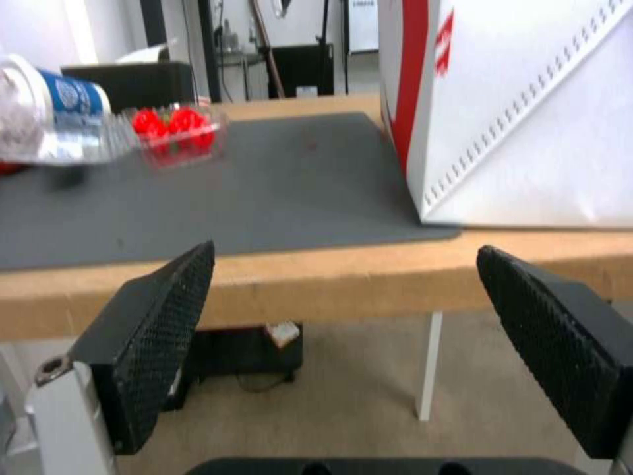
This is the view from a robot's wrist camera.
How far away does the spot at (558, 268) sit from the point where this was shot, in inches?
6.4 inches

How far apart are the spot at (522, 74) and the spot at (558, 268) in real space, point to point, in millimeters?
78 millimeters

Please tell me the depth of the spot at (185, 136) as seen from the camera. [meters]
0.320 meters

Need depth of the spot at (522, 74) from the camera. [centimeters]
16.7 centimeters

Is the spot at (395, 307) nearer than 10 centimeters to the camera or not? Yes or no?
no

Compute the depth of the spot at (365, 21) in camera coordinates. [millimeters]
2394 millimeters

